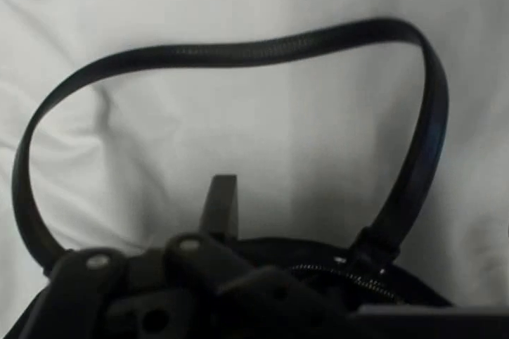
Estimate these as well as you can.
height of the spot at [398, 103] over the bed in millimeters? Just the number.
0
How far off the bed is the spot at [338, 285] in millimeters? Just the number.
52
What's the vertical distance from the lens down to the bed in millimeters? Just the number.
304
